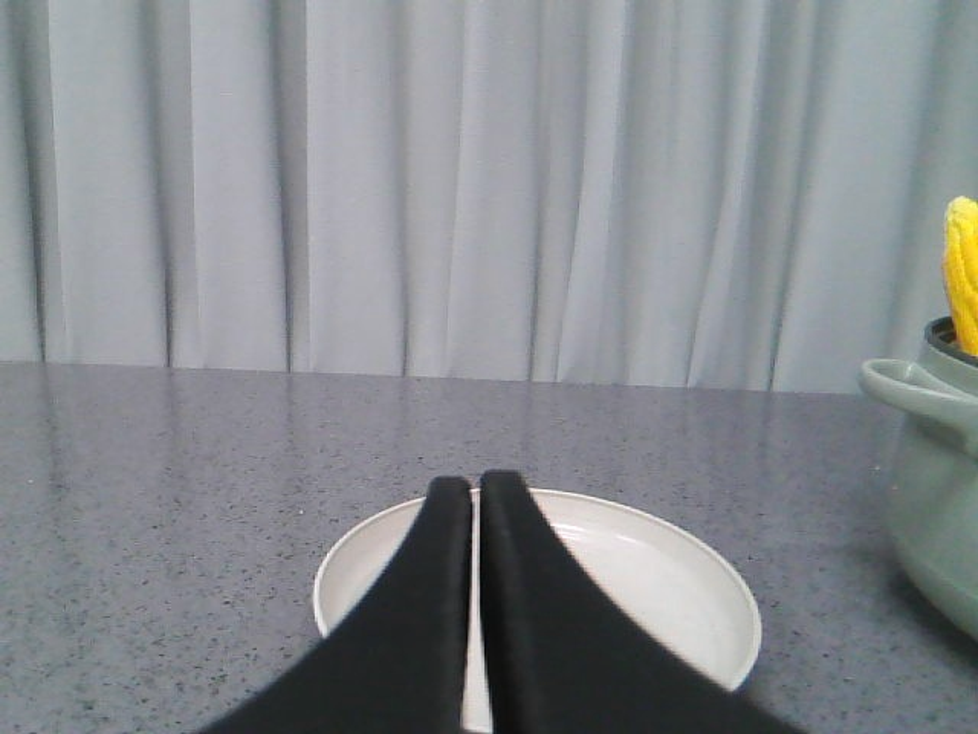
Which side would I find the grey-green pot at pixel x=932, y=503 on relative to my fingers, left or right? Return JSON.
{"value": "right"}

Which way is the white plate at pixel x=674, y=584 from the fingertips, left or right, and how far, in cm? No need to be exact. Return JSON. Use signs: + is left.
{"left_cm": -10}

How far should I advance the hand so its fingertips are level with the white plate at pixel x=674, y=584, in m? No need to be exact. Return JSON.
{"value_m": 0.20}

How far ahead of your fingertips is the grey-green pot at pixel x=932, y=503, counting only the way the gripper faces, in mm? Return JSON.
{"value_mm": 190}

